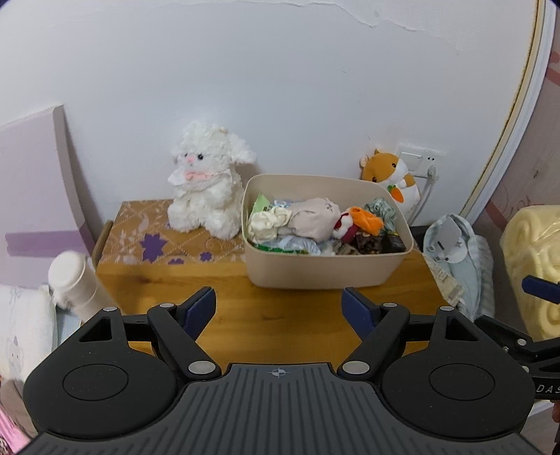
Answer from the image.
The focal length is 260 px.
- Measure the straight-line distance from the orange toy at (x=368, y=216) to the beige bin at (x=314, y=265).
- 13.4 cm
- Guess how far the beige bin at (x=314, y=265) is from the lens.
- 38.6 cm
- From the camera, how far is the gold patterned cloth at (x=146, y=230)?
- 48.4 cm
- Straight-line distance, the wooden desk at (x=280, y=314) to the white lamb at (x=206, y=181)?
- 26.8 cm
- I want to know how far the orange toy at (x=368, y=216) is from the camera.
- 43.4 cm
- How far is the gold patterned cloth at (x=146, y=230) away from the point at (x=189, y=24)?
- 40.6 cm
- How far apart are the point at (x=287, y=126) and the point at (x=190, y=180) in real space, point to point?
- 21.2 cm
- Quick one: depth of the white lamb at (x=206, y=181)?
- 45.6 cm
